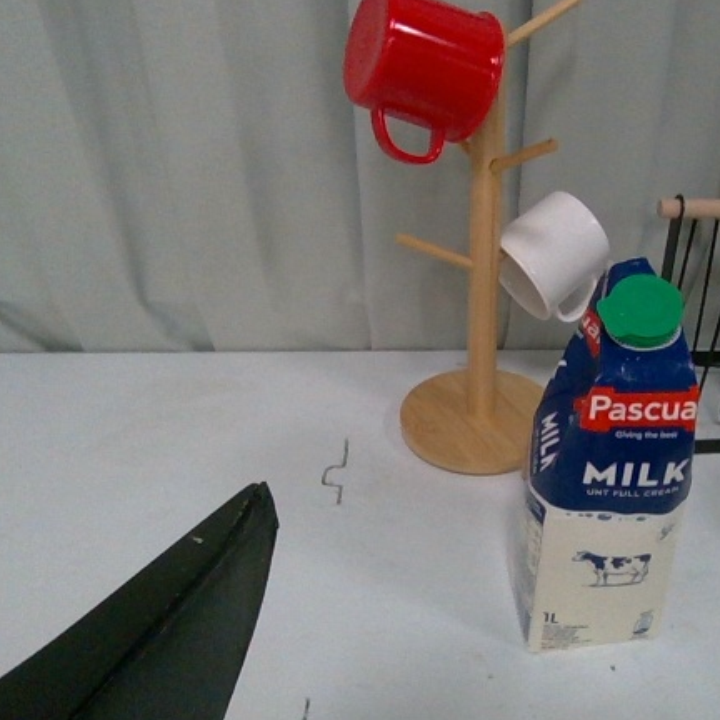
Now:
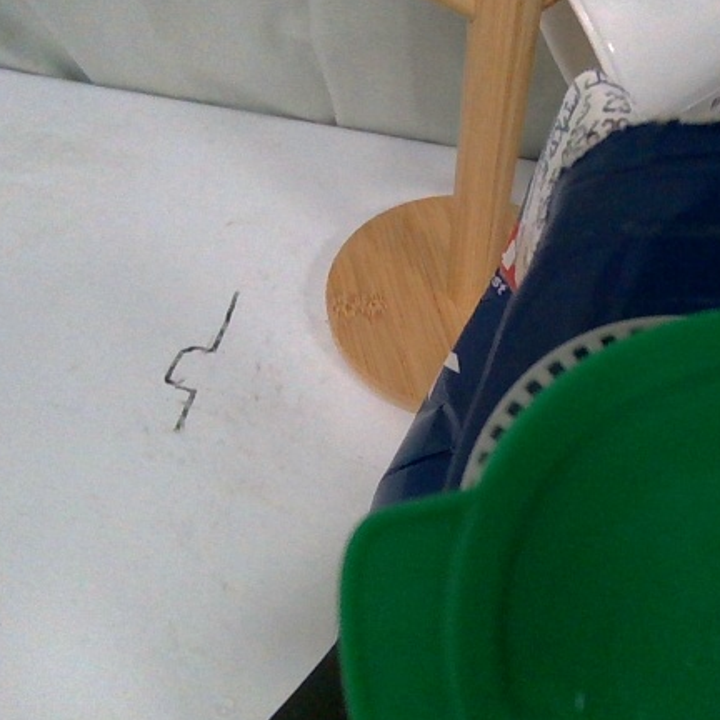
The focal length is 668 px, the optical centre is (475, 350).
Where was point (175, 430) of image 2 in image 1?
[337, 504]
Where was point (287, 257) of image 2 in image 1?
[368, 417]
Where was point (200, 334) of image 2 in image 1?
[333, 460]
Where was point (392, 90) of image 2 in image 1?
[409, 321]
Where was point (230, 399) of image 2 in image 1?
[363, 485]
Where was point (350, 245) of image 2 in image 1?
[406, 402]
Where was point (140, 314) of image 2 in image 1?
[295, 456]
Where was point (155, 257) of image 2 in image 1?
[292, 429]
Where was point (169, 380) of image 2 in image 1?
[324, 483]
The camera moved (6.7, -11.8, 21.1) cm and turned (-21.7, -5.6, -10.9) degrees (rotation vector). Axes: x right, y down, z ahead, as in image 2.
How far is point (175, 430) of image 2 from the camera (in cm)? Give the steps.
Same point in image 1: (337, 504)
Lens distortion: small
With the camera's turn undone = (337, 504) rotated by (21.7, 5.6, 10.9) degrees = (403, 226)
Parallax in x = 403 - 175 = 228 px
Pixels from centre = 403 - 475 = -72 px
Depth = (focal length * move right - pixels from centre * move ahead) / parallax = (668 * 6.7 - (-72) * 21.1) / 228 = (4475.6 - (-1519.2)) / 228 = 5994.8 / 228 = 26.3 cm
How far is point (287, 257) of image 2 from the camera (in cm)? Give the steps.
Same point in image 1: (368, 417)
Lens distortion: small
With the camera's turn undone = (368, 417) rotated by (21.7, 5.6, 10.9) degrees = (445, 145)
Parallax in x = 445 - 287 = 158 px
Pixels from centre = 445 - 475 = -30 px
Depth = (focal length * move right - pixels from centre * move ahead) / parallax = (668 * 6.7 - (-30) * 21.1) / 158 = (4475.6 - (-633)) / 158 = 5108.6 / 158 = 32.3 cm
